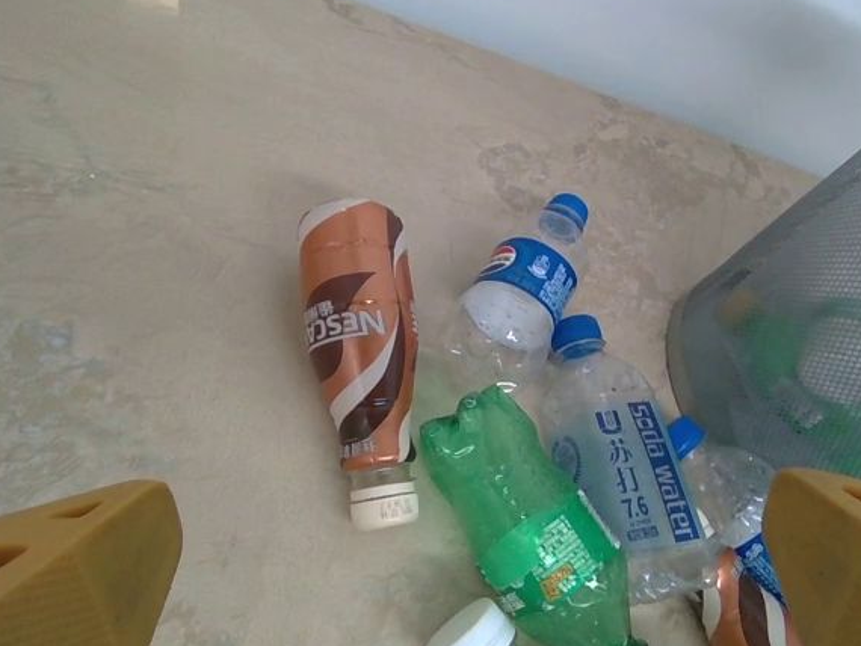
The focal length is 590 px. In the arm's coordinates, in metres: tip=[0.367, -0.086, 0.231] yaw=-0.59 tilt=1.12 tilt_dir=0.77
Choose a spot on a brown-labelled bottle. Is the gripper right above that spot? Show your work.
Brown-labelled bottle: pixel (354, 343)
Where the gripper would land: (260, 626)
Error right in the image ≈ 0.013 m
Error up in the image ≈ 0.116 m
Image right, in the arm's axes = (cos(yaw), sin(yaw)) = (cos(-0.59), sin(-0.59)) = (0.831, -0.556)
Image up, in the arm's axes = (-sin(yaw), cos(yaw)) = (0.556, 0.831)
Move = error right × image right + error up × image up = 0.013 × (0.831, -0.556) + 0.116 × (0.556, 0.831) = (0.075, 0.089) m
Goal = tip + move = (0.367, -0.086) + (0.075, 0.089) = (0.442, 0.003) m
Distance to move = √(0.075² + 0.089²) = 0.116 m
Lined up (within 0.02 m)? 0.116 ≥ 0.02, so no
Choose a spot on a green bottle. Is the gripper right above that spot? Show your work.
Green bottle: pixel (527, 516)
Where the gripper would land: (260, 626)
Error right in the image ≈ 0.102 m
Error up in the image ≈ 0.044 m
Image right, in the arm's axes = (cos(yaw), sin(yaw)) = (cos(-0.59), sin(-0.59)) = (0.831, -0.556)
Image up, in the arm's axes = (-sin(yaw), cos(yaw)) = (0.556, 0.831)
Move = error right × image right + error up × image up = 0.102 × (0.831, -0.556) + 0.044 × (0.556, 0.831) = (0.109, -0.020) m
Goal = tip + move = (0.367, -0.086) + (0.109, -0.020) = (0.476, -0.106) m
Distance to move = √(0.109² + (-0.020)²) = 0.111 m
Lined up (within 0.02 m)? 0.111 ≥ 0.02, so no
